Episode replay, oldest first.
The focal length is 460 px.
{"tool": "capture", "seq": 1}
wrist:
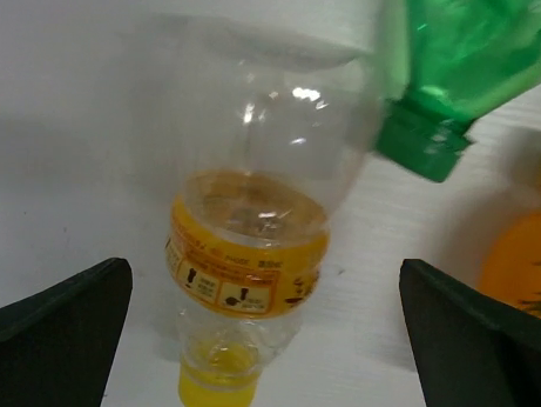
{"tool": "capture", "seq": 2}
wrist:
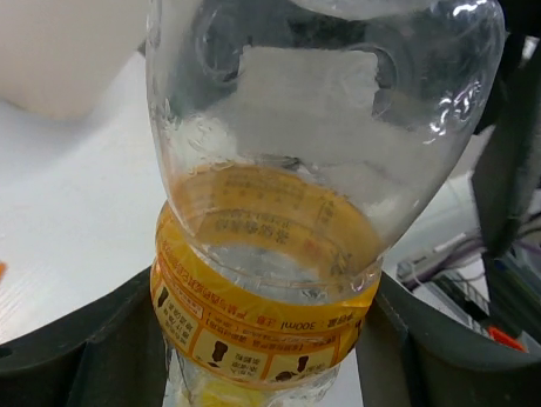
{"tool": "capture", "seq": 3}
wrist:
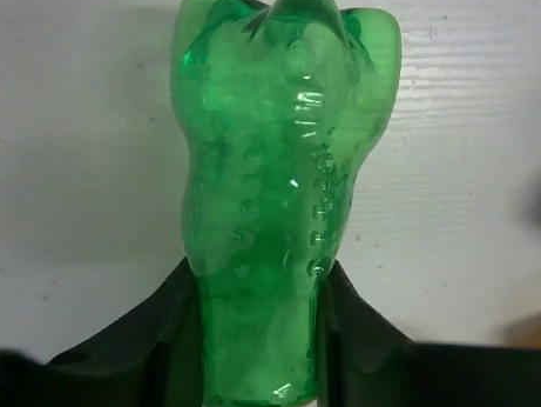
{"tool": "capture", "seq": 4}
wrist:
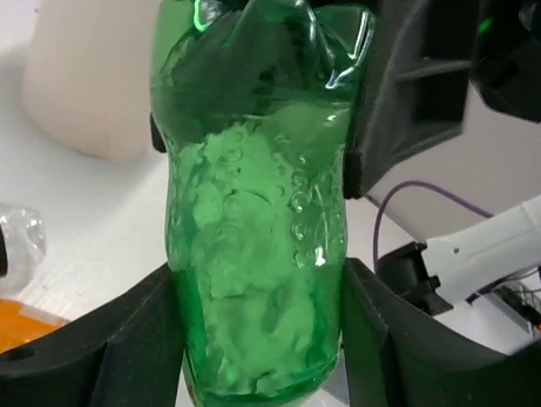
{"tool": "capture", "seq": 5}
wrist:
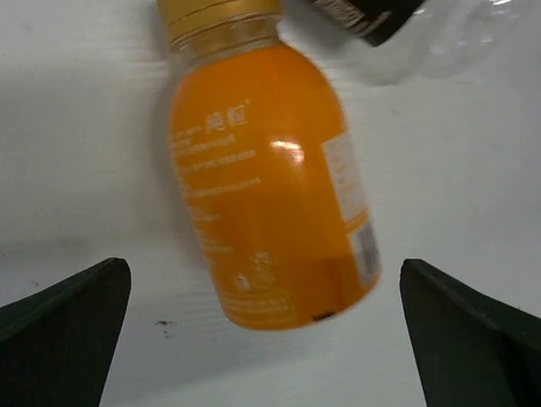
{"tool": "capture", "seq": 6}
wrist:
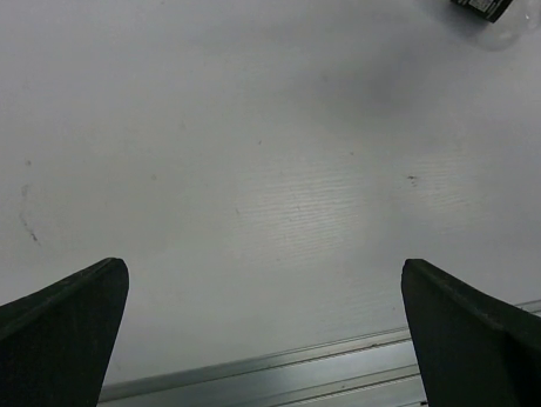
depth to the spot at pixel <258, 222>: 35.3 cm
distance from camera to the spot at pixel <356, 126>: 37.4 cm
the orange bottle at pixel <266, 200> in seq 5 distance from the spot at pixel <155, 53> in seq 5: 7.9 cm
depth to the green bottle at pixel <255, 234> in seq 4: 11.5 cm
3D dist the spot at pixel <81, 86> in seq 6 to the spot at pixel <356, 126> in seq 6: 21.6 cm
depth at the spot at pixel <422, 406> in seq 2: 7.0 cm
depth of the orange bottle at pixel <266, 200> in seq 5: 14.4 cm
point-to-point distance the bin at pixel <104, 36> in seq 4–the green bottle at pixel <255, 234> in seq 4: 37.0 cm
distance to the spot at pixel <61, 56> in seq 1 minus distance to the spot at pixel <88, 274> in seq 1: 4.6 cm
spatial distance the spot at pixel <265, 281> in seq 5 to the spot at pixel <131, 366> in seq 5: 9.2 cm
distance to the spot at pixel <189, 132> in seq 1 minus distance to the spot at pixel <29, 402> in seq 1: 9.2 cm
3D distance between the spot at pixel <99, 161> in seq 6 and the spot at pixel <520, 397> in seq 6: 32.7 cm
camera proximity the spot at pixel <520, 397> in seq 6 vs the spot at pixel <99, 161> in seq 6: the spot at pixel <520, 397> in seq 6
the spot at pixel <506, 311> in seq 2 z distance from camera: 136.9 cm
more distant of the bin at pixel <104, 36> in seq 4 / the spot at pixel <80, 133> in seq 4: the spot at pixel <80, 133> in seq 4
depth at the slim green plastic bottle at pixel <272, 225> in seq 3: 10.4 cm
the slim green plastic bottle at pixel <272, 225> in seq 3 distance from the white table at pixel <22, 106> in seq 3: 10.1 cm
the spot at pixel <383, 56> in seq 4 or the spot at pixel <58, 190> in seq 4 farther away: the spot at pixel <58, 190> in seq 4
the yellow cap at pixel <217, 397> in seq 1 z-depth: 17.7 cm
